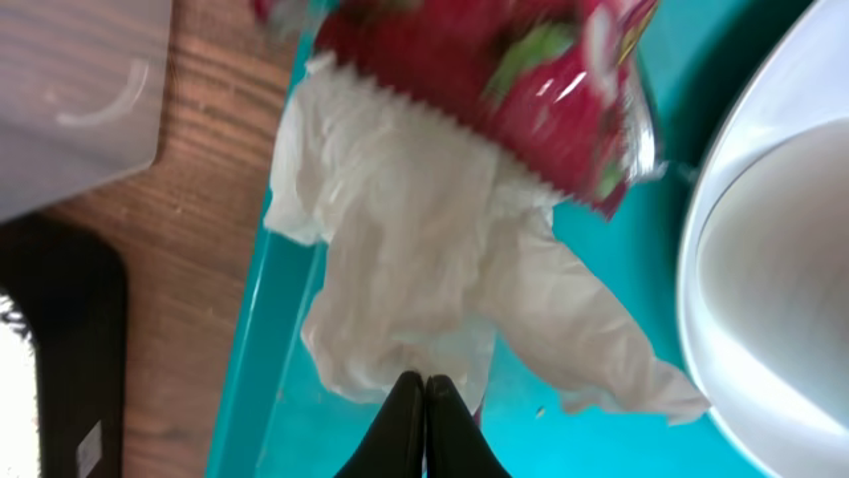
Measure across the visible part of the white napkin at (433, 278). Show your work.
Physical size ≈ 12.1 cm
Edges: (272, 191), (694, 419)
Apparent size = √((694 - 272)² + (419 - 191)²) = 480 px
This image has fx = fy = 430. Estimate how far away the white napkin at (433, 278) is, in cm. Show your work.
Depth = focal length · physical size / apparent size = 430 · 12.1 / 480 = 10.8 cm
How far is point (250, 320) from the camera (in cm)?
14.7
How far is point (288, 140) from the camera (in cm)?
11.0
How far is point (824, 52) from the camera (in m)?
0.102
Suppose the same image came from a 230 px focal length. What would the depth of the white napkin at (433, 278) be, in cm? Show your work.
Depth = focal length · physical size / apparent size = 230 · 12.1 / 480 = 5.8 cm
